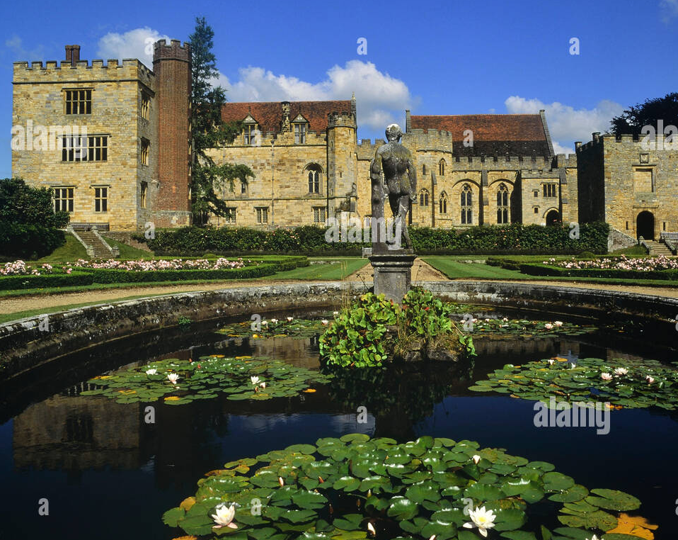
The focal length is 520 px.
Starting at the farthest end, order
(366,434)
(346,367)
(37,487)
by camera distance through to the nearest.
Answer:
(346,367) → (366,434) → (37,487)

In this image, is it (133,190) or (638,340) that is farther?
(133,190)

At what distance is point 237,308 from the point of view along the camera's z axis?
37.8ft

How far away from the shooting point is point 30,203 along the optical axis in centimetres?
2369

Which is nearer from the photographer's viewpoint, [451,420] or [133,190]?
[451,420]

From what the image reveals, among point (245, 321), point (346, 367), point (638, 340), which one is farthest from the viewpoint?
point (245, 321)

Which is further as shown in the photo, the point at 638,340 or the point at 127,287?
the point at 127,287

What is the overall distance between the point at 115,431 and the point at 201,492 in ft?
5.37

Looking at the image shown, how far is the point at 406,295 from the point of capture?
24.2 feet

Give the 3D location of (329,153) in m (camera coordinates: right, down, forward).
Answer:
(-0.64, -8.23, 36.71)

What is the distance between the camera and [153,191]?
3129 centimetres

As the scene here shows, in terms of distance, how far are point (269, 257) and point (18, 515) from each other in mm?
20445

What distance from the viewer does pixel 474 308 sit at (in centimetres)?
1177

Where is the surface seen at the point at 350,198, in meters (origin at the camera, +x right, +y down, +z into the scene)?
(0.84, -4.90, 35.73)

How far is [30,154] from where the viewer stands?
97.2 ft

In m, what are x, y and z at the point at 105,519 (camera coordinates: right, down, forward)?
(-1.40, 1.51, 3.23)

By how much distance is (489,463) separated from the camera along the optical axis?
12.3ft

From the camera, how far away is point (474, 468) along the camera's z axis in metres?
3.63

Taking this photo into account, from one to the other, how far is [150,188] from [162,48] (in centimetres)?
838

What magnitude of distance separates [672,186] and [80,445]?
36.8 m

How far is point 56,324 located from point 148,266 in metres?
9.00

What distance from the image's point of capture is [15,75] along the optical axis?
29.5 metres

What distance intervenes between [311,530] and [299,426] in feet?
5.87
